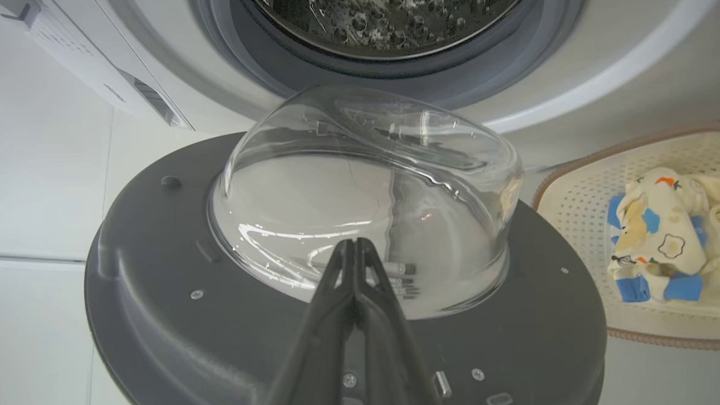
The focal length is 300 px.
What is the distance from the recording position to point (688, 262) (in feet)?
1.094

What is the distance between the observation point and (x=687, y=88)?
0.303m

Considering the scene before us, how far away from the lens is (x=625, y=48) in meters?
0.269

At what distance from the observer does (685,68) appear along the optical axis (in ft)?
0.899

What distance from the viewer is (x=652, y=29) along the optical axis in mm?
248

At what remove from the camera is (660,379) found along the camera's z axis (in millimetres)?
418

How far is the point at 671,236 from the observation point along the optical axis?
34.0 centimetres

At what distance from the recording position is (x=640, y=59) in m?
0.278

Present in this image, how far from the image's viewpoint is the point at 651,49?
0.875ft

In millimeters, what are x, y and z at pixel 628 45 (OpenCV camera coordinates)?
(239, -140, 268)
